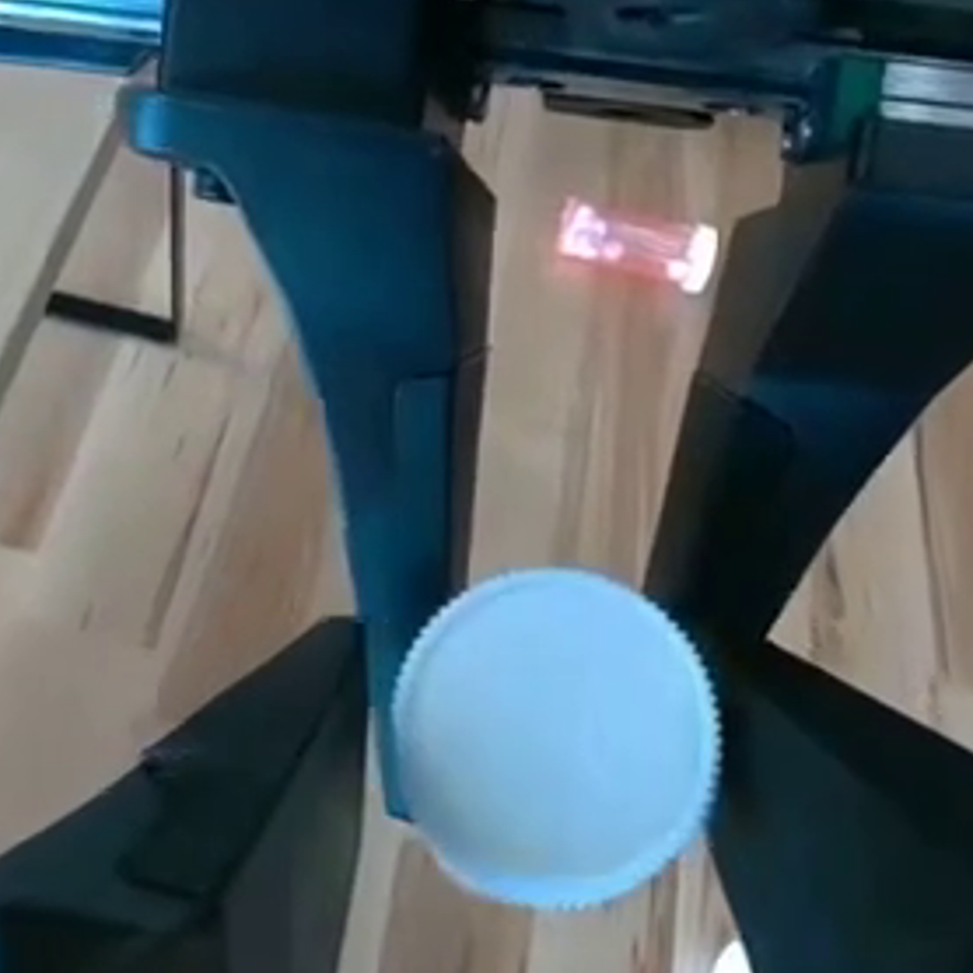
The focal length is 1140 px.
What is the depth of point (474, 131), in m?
0.497
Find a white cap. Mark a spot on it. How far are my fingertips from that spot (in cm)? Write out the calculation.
Where the fingertips would meet: at (549, 677), depth ≈ 11.0 cm
White cap: at (551, 701), depth ≈ 9.0 cm
Forward = object depth − fingertip depth = 9.0 − 11.0 = -2.0 cm
Right of the fingertips ≈ -0.2 cm
Down from the fingertips ≈ -0.1 cm
Total distance = √(forward² + right² + down²) = √((-2.0)² + (-0.2)² + (-0.1)²) = 2.0 cm
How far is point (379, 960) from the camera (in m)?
0.329
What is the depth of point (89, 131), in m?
0.267
